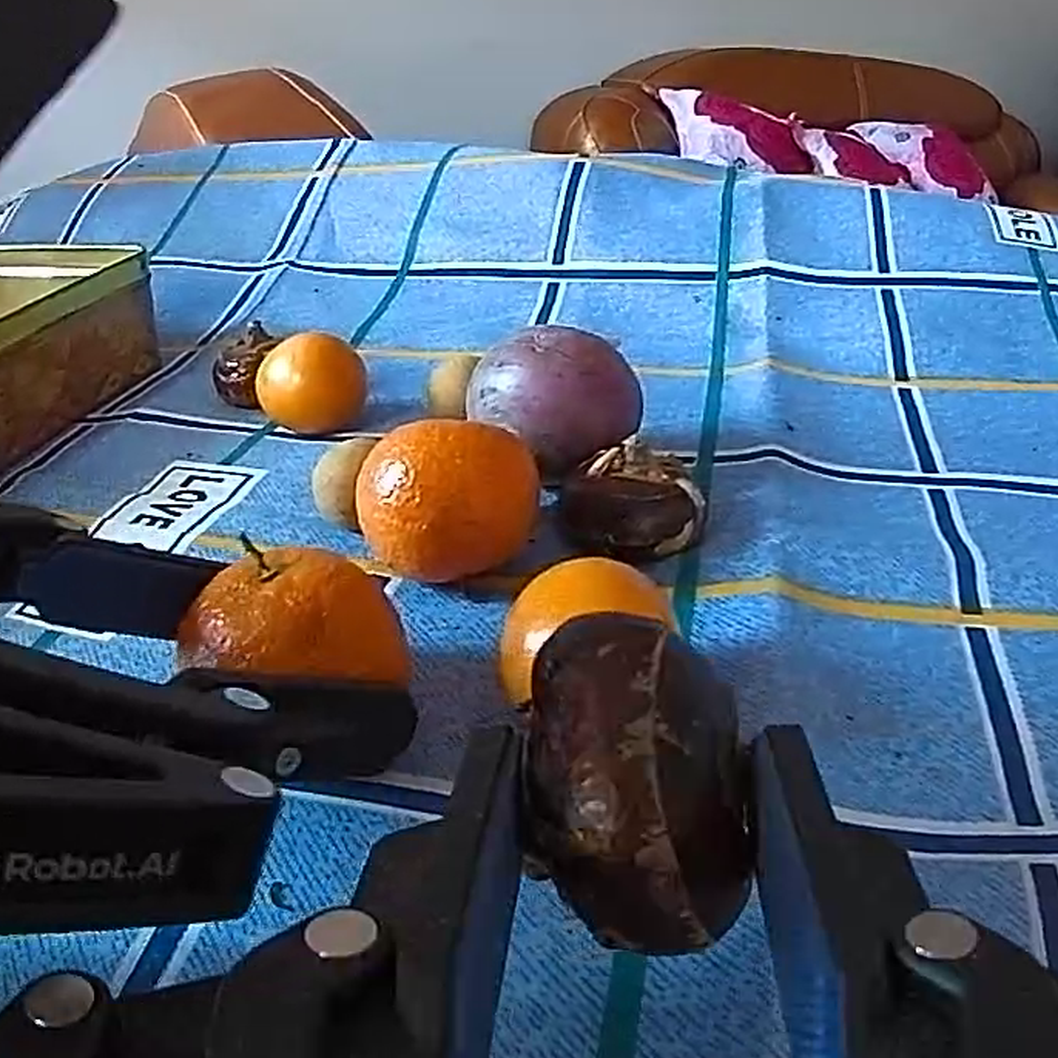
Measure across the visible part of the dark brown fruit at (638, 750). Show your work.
Actual span ≈ 4.1 cm
Endpoints: (638, 617), (638, 950)
Span in pixels = 950 − 617 = 333 px
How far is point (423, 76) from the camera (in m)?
2.520
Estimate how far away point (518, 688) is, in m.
0.184
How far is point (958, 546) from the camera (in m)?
0.261
